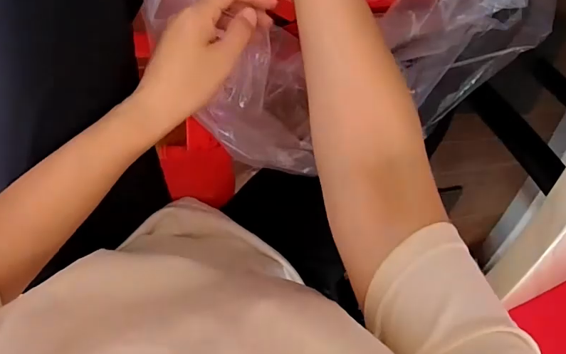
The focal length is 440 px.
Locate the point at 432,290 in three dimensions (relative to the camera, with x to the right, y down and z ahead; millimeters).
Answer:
(83, 61, 224)

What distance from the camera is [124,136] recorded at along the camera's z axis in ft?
0.959

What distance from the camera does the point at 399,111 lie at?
0.960 feet

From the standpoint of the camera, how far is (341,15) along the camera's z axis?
0.313 metres

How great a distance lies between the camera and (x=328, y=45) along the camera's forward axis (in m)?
0.317

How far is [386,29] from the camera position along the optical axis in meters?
0.450

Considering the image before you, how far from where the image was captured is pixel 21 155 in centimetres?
28.4

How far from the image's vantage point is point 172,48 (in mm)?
289

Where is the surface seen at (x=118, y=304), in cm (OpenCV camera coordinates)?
(-9.6, 7.8, 24.1)

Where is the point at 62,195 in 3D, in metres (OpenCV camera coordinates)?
(-0.151, 0.014, 0.277)

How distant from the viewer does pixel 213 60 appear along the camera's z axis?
0.296 meters

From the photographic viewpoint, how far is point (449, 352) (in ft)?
0.676
